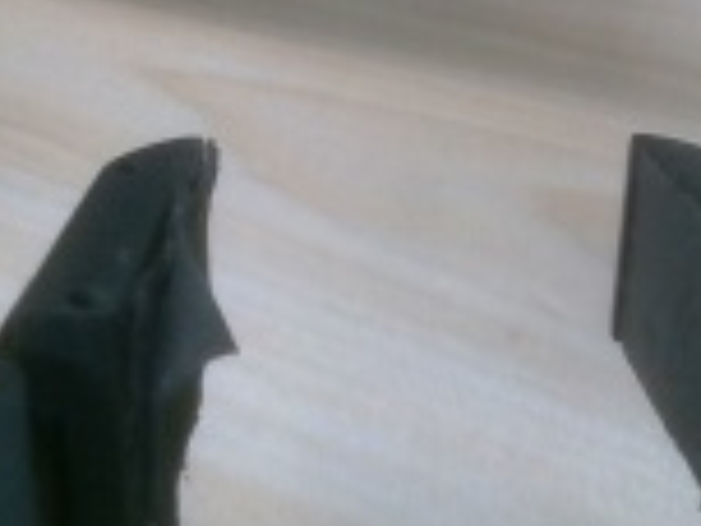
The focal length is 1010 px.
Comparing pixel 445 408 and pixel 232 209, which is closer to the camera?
pixel 445 408

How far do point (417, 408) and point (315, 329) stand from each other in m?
0.02

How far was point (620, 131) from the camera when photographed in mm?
185

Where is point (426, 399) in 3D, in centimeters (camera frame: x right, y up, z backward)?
(1.2, -2.2, -16.8)

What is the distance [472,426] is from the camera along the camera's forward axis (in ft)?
0.54

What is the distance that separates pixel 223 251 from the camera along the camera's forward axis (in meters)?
0.18

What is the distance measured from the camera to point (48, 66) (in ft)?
0.69

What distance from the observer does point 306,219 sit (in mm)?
186

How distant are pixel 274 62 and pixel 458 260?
0.194 feet

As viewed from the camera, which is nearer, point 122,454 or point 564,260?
point 122,454

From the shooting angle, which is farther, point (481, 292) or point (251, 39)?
point (251, 39)

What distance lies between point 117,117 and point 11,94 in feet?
0.09

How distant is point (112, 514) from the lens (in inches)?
2.95

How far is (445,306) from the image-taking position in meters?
0.17

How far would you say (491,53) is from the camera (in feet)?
0.65

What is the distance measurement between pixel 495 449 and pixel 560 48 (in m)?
0.08

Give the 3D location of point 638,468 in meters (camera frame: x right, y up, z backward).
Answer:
(0.044, -0.031, -0.158)

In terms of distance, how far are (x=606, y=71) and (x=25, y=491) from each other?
15.6cm

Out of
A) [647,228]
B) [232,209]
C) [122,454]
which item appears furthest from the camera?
[232,209]

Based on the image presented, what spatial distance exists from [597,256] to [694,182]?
8.5 cm

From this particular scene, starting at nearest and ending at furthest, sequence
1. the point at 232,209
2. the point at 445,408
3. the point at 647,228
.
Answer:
the point at 647,228 → the point at 445,408 → the point at 232,209

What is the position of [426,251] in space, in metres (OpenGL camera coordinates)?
(0.013, 0.002, -0.180)

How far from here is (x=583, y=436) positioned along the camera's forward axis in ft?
0.53
